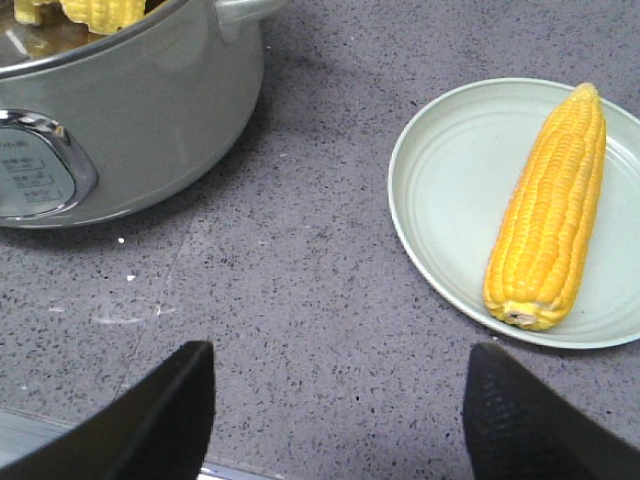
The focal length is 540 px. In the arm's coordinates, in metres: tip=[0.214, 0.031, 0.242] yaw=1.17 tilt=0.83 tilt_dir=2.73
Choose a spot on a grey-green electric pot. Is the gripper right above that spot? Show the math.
Grey-green electric pot: at (136, 120)
Where the gripper would land: (331, 458)
Offset right in the picture: about -0.101 m
Offset up in the picture: about 0.147 m
Picture right, in the arm's axes = (cos(yaw), sin(yaw)) = (cos(1.17), sin(1.17)) = (0.390, 0.921)
Picture up, in the arm's axes = (-sin(yaw), cos(yaw)) = (-0.921, 0.390)
Move = offset right * picture right + offset up * picture up = -0.101 * (0.390, 0.921) + 0.147 * (-0.921, 0.390) = (-0.175, -0.036) m
Target = tip + move = (0.214, 0.031) + (-0.175, -0.036) = (0.039, -0.005) m
Distance to move = sqrt((-0.175)^2 + (-0.036)^2) = 0.179 m
Lined up (within 0.02 m)? 0.179 >= 0.02, so no
